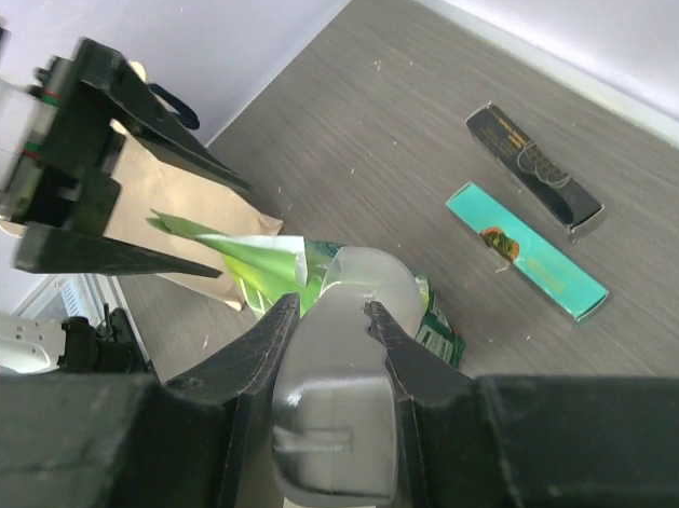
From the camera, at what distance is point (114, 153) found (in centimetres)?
24.7

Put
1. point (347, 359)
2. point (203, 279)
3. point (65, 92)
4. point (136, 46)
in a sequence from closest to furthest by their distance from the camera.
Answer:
point (347, 359) → point (65, 92) → point (203, 279) → point (136, 46)

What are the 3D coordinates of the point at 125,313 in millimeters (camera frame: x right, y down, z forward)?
(-375, 104, 736)

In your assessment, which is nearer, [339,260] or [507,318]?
[339,260]

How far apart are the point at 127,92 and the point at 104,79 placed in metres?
0.014

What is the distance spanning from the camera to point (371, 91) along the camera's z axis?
0.663 meters

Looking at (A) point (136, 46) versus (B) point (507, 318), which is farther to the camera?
(A) point (136, 46)

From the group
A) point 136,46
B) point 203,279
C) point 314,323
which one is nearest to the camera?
point 314,323

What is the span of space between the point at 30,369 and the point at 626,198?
742mm

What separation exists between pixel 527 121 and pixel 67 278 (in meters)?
0.866

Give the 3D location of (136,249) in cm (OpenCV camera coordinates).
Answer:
(-11.4, -0.2, 23.6)

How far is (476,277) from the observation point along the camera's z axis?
500 mm

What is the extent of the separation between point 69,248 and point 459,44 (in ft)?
1.979

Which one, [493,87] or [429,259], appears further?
[493,87]

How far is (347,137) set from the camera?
0.653m

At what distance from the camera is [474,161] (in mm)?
550

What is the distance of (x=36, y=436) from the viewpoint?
0.103ft

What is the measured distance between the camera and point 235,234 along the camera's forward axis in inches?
23.56

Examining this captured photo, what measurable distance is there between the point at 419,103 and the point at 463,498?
0.632 m

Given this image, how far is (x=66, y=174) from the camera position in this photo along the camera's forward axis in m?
0.212

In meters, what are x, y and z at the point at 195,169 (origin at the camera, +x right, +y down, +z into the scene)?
(-0.091, -0.053, 0.268)

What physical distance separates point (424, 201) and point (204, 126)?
1.553 ft

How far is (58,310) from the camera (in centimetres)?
81.6
